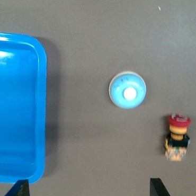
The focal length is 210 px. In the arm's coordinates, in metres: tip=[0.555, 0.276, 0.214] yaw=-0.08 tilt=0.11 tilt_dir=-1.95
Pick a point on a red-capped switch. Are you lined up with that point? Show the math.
Red-capped switch: pixel (177, 136)
Going straight down, the gripper lands at: (99, 114)
Error right in the picture: about 0.135 m
Error up in the picture: about -0.034 m
Picture right, in the arm's axes = (cos(yaw), sin(yaw)) = (cos(-0.08), sin(-0.08)) = (0.997, -0.080)
Picture up, in the arm's axes = (-sin(yaw), cos(yaw)) = (0.080, 0.997)
Move = error right * picture right + error up * picture up = 0.135 * (0.997, -0.080) + (-0.034) * (0.080, 0.997) = (0.132, -0.045) m
Target = tip + move = (0.555, 0.276) + (0.132, -0.045) = (0.687, 0.231) m
Length of the move = sqrt(0.132^2 + (-0.045)^2) = 0.139 m
Lined up (within 0.02 m)? 0.139 >= 0.02, so no
